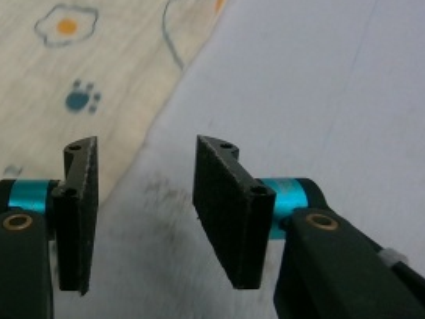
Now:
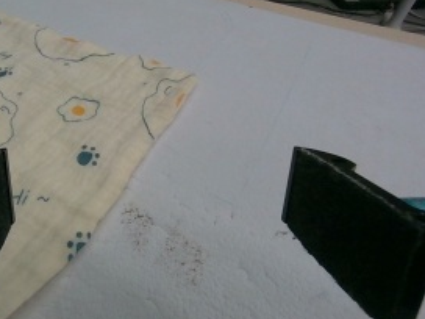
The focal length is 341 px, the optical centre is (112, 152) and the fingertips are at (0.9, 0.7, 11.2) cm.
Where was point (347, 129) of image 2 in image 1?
out of view
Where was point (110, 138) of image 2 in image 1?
[116, 68]
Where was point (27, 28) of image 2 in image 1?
out of view
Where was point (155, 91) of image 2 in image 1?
out of view
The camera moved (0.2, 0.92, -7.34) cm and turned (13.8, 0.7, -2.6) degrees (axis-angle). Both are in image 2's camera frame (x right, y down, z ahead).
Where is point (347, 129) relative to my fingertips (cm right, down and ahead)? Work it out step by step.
Match in image 1: out of view, so can't triangulate
Estimated depth ≈ 22.6 cm
Right of the camera ≈ 15.8 cm
Down from the camera ≈ -1.6 cm
Offset = (right, down, depth) − fingertips = (15.8, -1.6, 22.6) − (0.9, 0.7, 11.2) = (14.9, -2.3, 11.4) cm
Would closing now pinch that exact spot? no
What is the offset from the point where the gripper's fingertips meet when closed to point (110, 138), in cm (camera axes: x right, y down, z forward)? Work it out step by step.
Match in image 1: (116, 68)
Lens distortion: small
Corrected for the turn = (116, 68) rotated by (-13.8, -0.7, 2.6) degrees = (114, 152)
Shift in y = 152 − 138 = 14 px
Pixels from centre = 152 − 152 = 0 px
Depth = (focal length × move down − pixels from centre × move ahead) ÷ shift = (341 × 0.92 − 0 × (-7.34)) ÷ 14 = (313.72 − 0) ÷ 14 = 313.72 ÷ 14 = 22.4 cm
Right of the camera = (x − centre x) × depth ÷ focal length = (110 − 112) × 22.4 ÷ 341 = -0.1 cm
Down from the camera = (y − centre y) × depth ÷ focal length = (138 − 152) × 22.4 ÷ 341 = -0.9 cm
Offset = (right, down, depth) − fingertips = (-0.1, -0.9, 22.4) − (0.9, 0.7, 11.2) = (-1.0, -1.6, 11.2) cm
Would closing now pinch that exact spot? no
